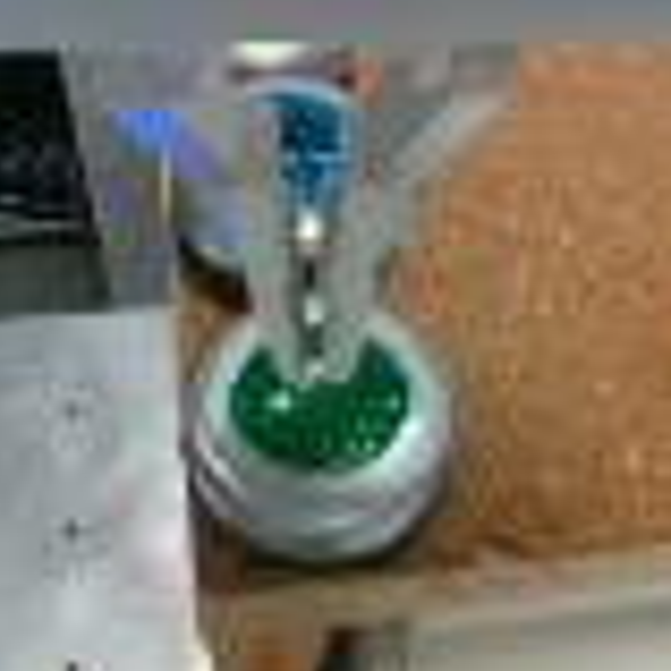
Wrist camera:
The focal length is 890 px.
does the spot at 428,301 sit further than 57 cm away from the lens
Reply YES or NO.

NO

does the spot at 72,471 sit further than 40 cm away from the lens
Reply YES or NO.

YES

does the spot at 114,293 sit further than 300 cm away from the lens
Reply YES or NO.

NO

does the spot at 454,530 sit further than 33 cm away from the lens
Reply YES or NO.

NO

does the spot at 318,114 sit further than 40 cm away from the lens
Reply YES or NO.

NO

